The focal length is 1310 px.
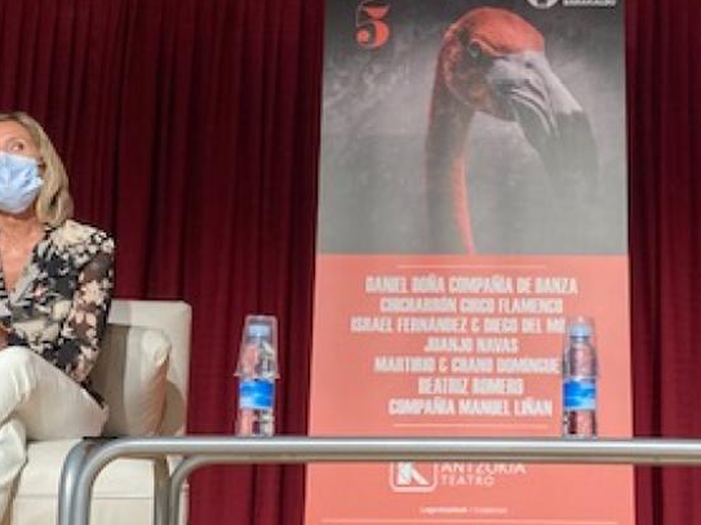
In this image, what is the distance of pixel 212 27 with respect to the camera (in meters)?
5.15

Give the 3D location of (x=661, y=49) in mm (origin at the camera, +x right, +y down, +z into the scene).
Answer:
(1183, -810, 4876)

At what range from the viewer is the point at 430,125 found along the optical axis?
3.74m

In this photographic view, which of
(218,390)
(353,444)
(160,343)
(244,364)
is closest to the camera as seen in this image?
(353,444)

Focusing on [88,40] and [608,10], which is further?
[88,40]

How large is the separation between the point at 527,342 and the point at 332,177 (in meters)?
0.73

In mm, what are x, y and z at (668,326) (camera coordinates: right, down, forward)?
(1158, 237, 4726)

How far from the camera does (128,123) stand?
5.12 metres

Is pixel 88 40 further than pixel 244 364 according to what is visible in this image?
Yes

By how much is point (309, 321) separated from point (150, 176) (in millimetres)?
833

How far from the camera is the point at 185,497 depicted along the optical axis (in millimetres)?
2770

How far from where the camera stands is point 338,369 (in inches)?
145

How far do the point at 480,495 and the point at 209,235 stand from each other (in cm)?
186

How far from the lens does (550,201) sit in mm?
3665

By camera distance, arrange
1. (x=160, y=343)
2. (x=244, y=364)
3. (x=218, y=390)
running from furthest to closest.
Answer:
(x=218, y=390)
(x=160, y=343)
(x=244, y=364)

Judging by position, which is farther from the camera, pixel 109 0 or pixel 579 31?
pixel 109 0

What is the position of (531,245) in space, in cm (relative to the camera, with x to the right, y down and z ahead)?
(51, -5, 365)

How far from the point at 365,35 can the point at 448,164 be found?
0.47 m

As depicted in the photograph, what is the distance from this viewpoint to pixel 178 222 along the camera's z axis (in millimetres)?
5042

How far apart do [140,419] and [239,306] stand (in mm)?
1777

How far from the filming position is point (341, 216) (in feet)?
12.3

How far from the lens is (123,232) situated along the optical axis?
5.07m

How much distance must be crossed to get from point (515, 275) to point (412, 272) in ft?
0.95
